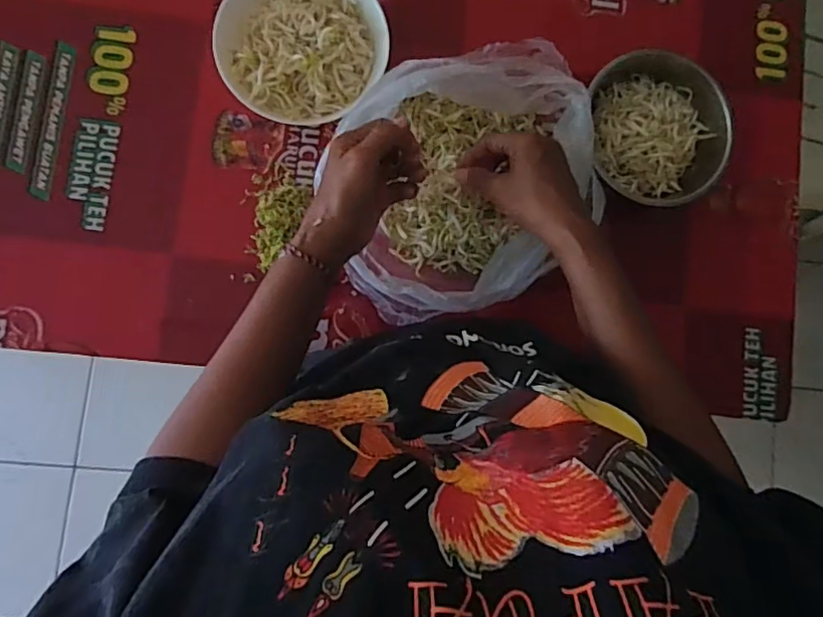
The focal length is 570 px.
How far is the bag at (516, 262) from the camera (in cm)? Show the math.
Edges: (468, 52), (468, 312)
Actual size ≈ 21.8 cm
Apparent size = 312 - 52 = 260 px
Depth = focal length * actual size / apparent size = 570 * 21.8 / 260 = 47.8 cm
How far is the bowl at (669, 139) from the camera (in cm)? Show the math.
Edges: (660, 51), (660, 207)
Actual size ≈ 14.2 cm
Apparent size = 207 - 51 = 156 px
Depth = focal length * actual size / apparent size = 570 * 14.2 / 156 = 51.9 cm
